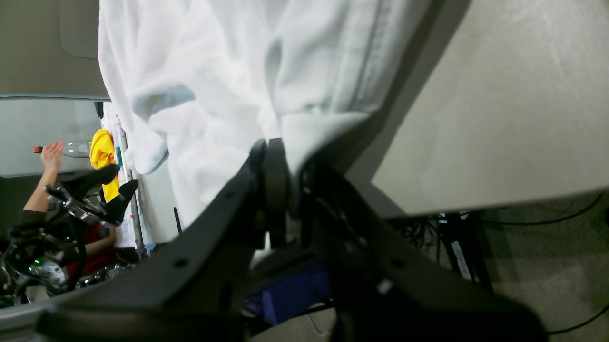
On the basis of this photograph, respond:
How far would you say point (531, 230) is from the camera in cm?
73.8

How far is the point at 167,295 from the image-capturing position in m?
0.049

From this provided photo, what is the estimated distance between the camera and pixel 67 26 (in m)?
0.578

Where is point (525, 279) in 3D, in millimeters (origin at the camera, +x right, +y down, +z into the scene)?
(653, 319, 763)

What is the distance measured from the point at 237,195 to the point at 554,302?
103.4 cm

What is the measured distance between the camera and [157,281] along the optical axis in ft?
0.173

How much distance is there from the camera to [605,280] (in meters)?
0.642

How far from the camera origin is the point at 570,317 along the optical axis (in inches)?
27.63

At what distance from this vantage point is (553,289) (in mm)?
721

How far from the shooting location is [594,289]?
66.0 cm

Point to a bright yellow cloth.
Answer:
(105,156)

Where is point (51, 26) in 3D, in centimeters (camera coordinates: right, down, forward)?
(-56.2, -32.3, 56.7)
